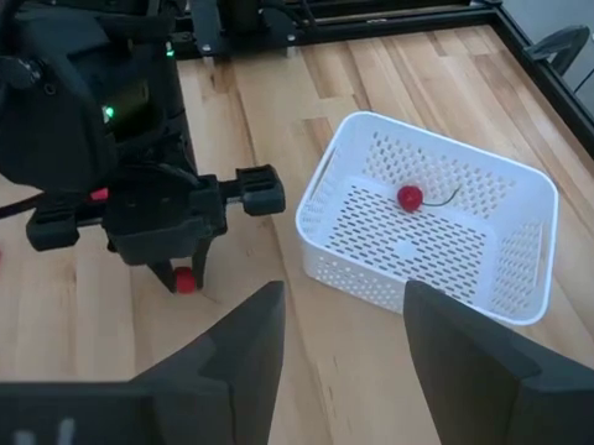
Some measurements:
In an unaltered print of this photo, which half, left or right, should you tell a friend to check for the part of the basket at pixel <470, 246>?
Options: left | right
right
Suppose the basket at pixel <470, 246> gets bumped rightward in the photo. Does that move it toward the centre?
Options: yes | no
no
